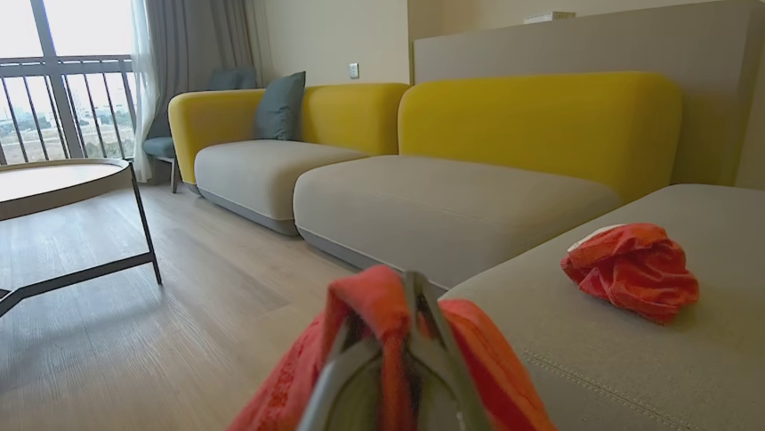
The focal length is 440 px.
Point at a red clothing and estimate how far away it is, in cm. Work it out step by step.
Pixel: (624, 266)
Endpoints: (618, 306), (653, 224)
Span in pixels = √((653 - 618)² + (306 - 224)²) = 89 px
True span ≈ 10.9 cm
Distance from the camera = focal length · true span / span in pixels = 440 · 10.9 / 89 = 53.9 cm
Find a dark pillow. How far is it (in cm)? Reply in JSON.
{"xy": [280, 103], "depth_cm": 260.8}
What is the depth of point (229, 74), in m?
3.244
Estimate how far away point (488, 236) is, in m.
1.071
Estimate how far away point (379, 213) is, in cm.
139.3
